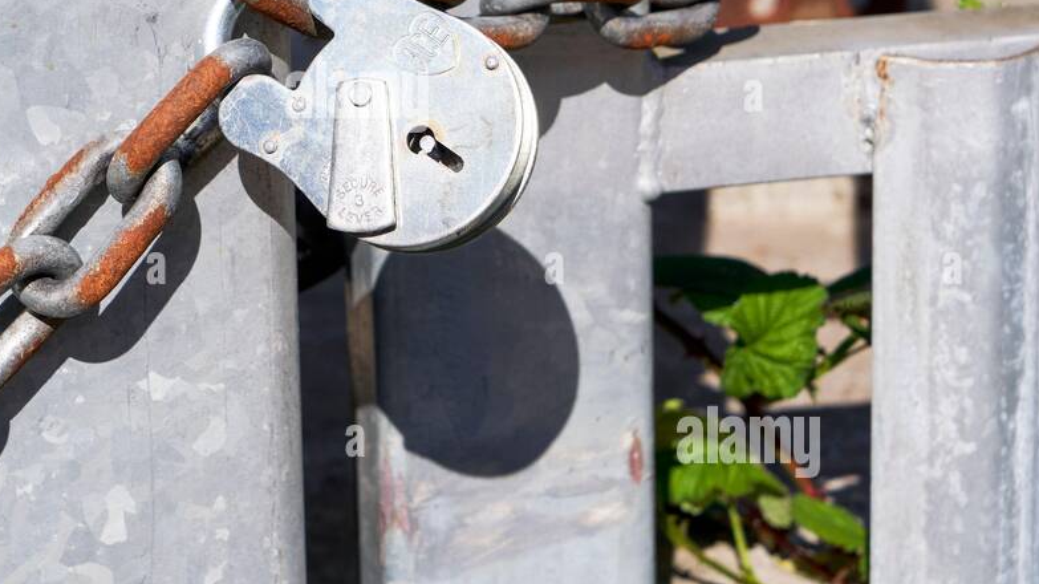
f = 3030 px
Prompt: Taking depth into account, what's the distance between the padlock at (392, 116) and the galvanized steel post at (966, 363), in centimeters?
Response: 25.2

Prompt: The padlock at (392, 116): how wide, in centimeters?
Response: 7.2

